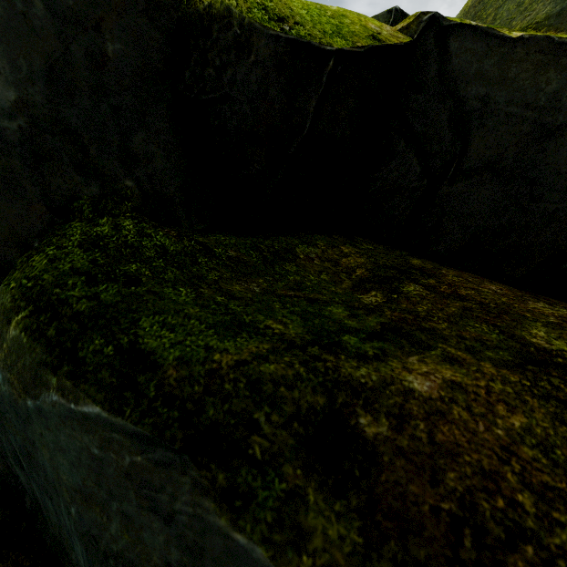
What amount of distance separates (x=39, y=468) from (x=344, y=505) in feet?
2.99

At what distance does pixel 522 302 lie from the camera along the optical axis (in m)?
1.05

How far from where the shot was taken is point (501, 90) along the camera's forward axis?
1.43 meters

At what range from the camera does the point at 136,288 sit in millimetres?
822

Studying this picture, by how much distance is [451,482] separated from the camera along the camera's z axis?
475mm

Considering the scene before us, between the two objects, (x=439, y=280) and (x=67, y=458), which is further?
(x=439, y=280)

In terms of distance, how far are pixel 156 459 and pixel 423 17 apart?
1.93 m

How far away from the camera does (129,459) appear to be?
576mm

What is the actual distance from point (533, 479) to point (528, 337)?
44 cm

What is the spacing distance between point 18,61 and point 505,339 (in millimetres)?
1653

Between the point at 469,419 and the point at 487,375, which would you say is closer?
the point at 469,419

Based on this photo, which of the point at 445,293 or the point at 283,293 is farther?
the point at 445,293

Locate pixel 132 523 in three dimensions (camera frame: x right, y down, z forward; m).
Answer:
(-0.32, 0.50, 0.62)

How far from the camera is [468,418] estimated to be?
0.55 meters

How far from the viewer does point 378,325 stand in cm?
81

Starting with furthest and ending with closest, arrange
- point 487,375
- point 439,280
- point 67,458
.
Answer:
1. point 439,280
2. point 67,458
3. point 487,375

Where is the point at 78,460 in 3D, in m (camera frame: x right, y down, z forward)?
(-0.48, 0.41, 0.69)

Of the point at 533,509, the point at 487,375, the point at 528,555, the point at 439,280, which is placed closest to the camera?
the point at 528,555

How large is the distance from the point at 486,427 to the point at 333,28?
1.48 meters

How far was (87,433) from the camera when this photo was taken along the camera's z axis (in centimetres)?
63

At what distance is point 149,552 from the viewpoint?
23.8 inches

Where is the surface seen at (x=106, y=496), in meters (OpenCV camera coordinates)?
(-0.39, 0.47, 0.65)

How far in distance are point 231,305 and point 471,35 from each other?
1.69 metres
